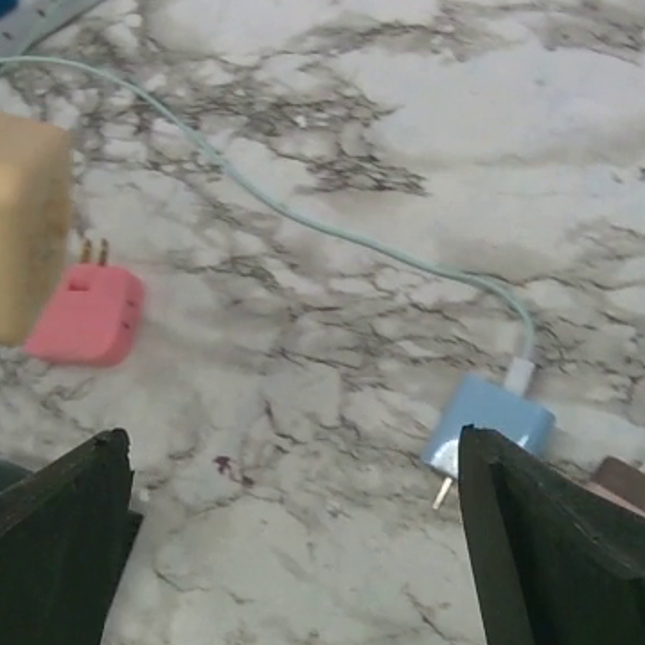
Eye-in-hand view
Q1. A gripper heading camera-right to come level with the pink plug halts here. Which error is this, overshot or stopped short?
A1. Overshot.

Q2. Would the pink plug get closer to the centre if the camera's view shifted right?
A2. No.

